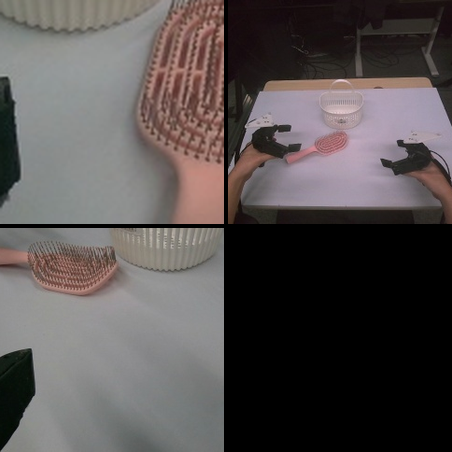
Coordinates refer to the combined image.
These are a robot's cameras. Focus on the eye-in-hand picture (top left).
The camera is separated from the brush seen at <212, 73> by 240 millimeters.
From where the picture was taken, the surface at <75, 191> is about 209 millimeters away.
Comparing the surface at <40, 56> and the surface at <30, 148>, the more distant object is the surface at <40, 56>.
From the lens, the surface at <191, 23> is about 259 millimeters away.
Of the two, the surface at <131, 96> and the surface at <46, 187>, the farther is the surface at <131, 96>.
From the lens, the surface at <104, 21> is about 261 millimeters away.
